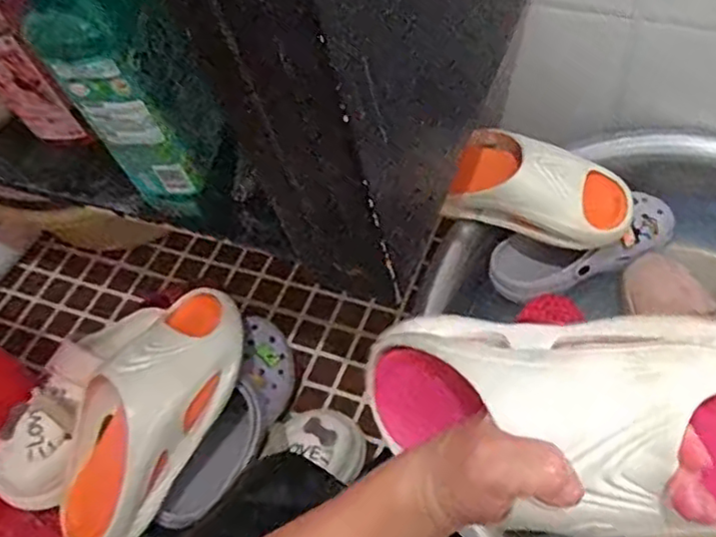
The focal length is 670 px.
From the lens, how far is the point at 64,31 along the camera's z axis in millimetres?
438

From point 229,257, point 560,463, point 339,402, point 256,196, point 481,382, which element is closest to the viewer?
point 560,463

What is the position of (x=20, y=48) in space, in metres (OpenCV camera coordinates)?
(-0.266, -0.178, 0.576)

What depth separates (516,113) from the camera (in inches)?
34.69

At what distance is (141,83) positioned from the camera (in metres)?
0.482

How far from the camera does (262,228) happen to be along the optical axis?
620 millimetres

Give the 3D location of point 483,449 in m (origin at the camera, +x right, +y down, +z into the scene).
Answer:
(0.058, 0.081, 0.298)

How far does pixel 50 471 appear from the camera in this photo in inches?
29.18

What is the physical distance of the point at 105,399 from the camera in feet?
2.386

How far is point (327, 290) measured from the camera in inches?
37.23

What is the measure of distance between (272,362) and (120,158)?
1.126 feet

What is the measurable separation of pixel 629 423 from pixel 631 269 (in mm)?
537

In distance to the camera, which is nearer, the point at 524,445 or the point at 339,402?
the point at 524,445

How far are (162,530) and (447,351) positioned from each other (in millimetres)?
472

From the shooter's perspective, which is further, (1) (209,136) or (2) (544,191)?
(2) (544,191)

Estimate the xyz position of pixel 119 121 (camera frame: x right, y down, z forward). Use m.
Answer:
(-0.167, -0.106, 0.504)

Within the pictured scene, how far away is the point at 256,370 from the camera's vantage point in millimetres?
791

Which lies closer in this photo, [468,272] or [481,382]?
[481,382]

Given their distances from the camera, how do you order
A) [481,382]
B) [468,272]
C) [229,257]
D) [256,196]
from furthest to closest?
1. [229,257]
2. [468,272]
3. [256,196]
4. [481,382]

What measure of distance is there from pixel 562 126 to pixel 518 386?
1.997ft

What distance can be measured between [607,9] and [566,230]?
0.831 ft

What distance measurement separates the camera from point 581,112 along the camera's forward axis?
0.811m

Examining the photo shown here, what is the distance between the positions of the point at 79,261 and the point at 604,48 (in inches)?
32.09
